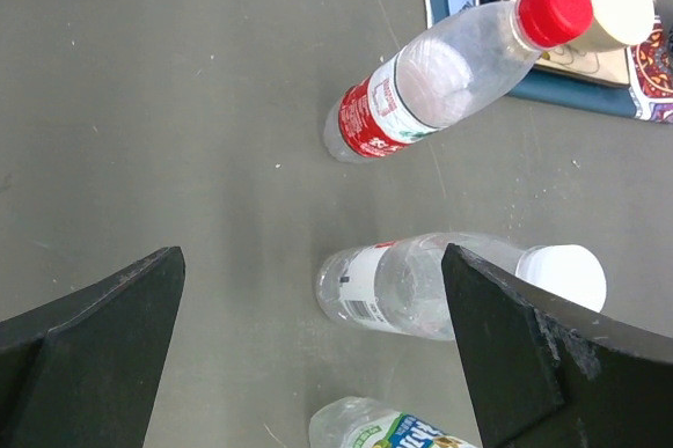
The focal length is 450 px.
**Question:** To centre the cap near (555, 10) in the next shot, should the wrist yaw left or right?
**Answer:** Right

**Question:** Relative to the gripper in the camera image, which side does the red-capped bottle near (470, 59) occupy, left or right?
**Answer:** Right

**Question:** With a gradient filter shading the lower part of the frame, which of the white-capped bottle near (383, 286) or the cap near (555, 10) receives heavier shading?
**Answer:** The white-capped bottle

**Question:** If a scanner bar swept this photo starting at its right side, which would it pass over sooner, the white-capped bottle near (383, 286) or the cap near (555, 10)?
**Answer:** The cap

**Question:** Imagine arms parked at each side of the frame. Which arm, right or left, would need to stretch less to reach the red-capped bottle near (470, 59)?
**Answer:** Right

